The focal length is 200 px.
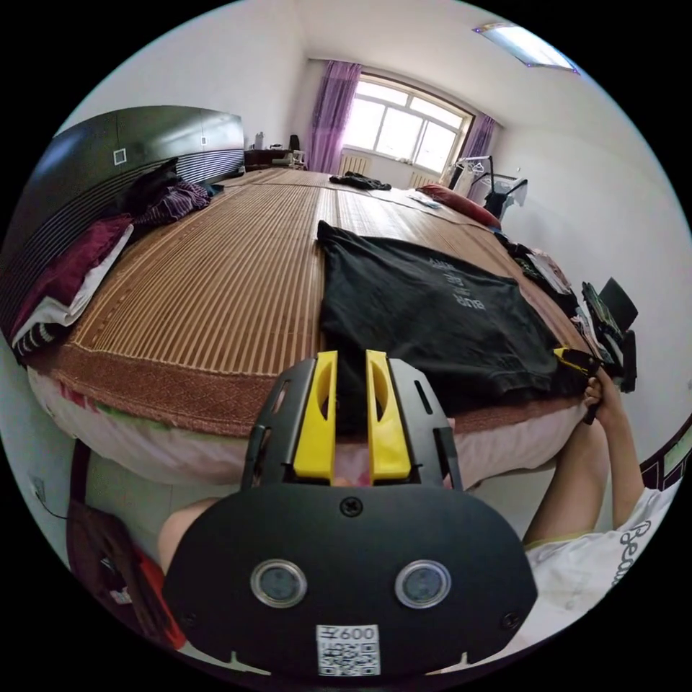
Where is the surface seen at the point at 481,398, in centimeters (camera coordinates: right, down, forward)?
(26.6, 9.3, 35.6)

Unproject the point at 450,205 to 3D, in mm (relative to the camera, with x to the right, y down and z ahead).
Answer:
(1064, -1581, 1670)

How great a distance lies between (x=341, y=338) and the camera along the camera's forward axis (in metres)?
0.36

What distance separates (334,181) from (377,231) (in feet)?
4.34

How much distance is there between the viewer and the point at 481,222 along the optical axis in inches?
67.78

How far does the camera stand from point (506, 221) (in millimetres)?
3262

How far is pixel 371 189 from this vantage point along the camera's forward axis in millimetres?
1466

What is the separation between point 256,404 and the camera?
0.27m

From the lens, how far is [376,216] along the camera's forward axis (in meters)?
0.91

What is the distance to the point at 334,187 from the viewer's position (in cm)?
129.2

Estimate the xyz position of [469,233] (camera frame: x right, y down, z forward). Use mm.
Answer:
(856, -857, 1162)

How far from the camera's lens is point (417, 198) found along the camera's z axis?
1604 mm

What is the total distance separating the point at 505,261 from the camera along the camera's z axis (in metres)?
0.98
